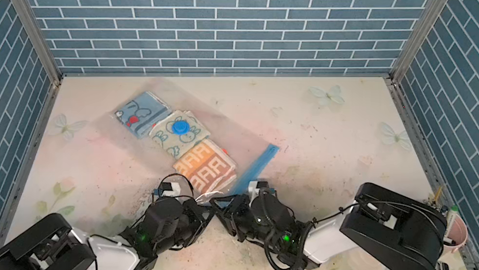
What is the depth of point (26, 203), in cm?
94.6
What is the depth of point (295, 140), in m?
1.072
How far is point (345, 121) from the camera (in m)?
1.126
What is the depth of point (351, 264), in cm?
84.5
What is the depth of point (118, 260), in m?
0.594
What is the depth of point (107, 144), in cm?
106.2
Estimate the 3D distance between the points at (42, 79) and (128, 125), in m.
0.377
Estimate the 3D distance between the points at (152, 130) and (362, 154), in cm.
61.6
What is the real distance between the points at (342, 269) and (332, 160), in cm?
30.0
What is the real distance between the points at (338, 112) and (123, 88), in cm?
71.7
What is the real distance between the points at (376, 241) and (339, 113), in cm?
70.3
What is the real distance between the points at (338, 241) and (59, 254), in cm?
43.1
